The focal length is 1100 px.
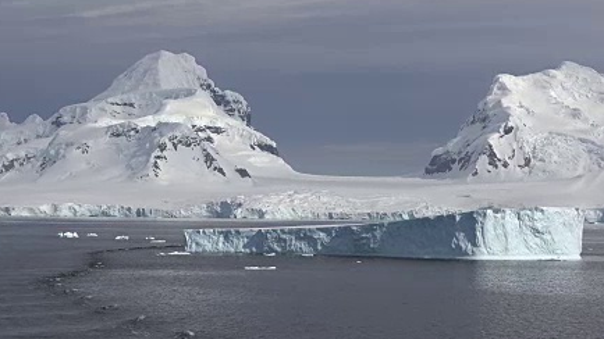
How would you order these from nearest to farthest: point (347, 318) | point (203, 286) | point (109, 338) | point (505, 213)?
point (109, 338), point (347, 318), point (203, 286), point (505, 213)

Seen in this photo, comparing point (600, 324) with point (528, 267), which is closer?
point (600, 324)

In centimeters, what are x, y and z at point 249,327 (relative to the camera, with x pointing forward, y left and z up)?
(4415, 210, -634)

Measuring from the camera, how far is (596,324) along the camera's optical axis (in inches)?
1837

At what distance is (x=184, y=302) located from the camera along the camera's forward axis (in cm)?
5312

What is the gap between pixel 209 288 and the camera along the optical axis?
6068cm

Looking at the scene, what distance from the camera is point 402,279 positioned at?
6690cm

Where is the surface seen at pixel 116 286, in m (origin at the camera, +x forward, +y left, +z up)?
(61.15, 10.32, -6.54)

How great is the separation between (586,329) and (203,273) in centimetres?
3265

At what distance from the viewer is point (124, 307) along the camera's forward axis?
5022 cm

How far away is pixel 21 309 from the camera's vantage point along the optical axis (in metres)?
48.7

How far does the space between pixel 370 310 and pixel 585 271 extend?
3045 cm

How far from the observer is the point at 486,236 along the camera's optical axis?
79555 millimetres

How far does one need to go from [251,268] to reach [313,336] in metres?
34.6

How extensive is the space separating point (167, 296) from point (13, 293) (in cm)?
778

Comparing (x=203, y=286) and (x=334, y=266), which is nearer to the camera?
(x=203, y=286)

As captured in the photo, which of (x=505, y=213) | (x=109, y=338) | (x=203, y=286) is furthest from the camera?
(x=505, y=213)

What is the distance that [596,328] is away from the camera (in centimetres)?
4524

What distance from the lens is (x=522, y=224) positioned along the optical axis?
79508mm

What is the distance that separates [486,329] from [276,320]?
878 centimetres

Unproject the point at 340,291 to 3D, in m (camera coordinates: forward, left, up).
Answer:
(59.68, -2.08, -6.61)

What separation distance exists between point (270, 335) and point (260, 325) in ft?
9.46

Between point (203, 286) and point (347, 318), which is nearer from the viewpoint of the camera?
point (347, 318)
